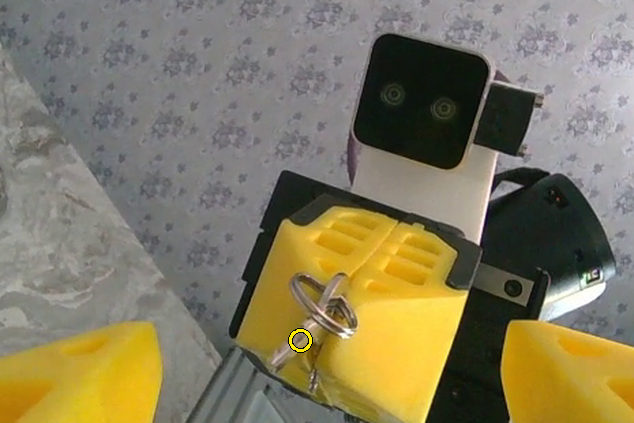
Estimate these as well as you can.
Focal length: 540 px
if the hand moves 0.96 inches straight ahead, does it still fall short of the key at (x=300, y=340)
No.

